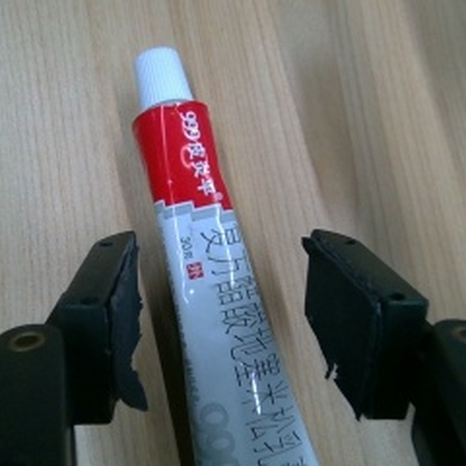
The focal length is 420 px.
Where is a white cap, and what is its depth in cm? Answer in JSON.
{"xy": [160, 72], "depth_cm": 11.1}
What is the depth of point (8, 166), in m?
0.123
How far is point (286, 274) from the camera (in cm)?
12.0
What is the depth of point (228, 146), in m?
0.127
